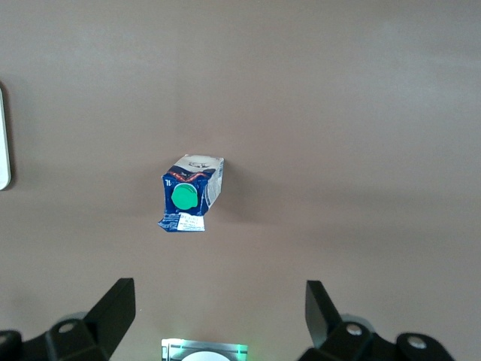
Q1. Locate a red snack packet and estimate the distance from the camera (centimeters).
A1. can't see any red snack packet

Q2. Find the milk and give the pixel.
A2. x=192, y=197

